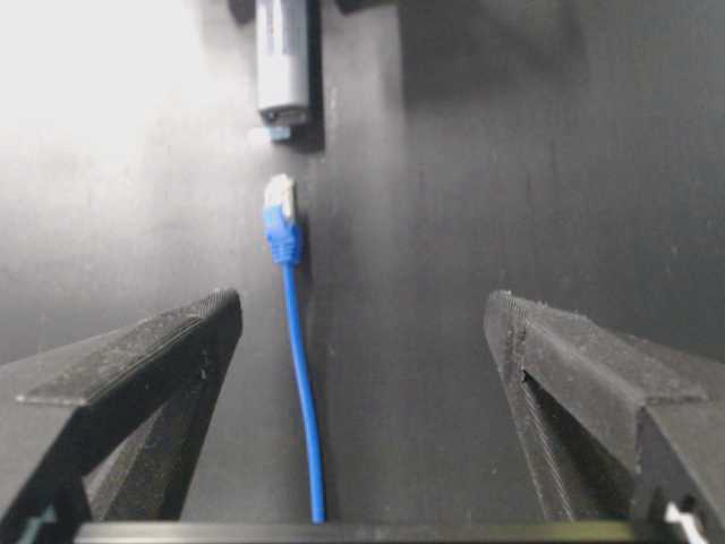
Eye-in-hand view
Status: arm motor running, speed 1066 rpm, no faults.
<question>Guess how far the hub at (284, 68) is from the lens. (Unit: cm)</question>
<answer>Roughly 31.7 cm.</answer>
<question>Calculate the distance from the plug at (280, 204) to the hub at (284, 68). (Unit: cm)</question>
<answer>Roughly 6.8 cm.</answer>
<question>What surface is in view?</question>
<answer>It is a plain, dark grey surface with a bright glare at the top left.</answer>
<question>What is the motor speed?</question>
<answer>1066 rpm</answer>
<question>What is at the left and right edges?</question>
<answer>Dark ridged gripper fingers</answer>
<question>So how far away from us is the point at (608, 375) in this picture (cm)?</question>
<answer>Roughly 9.9 cm.</answer>
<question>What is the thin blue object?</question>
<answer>A network cable</answer>
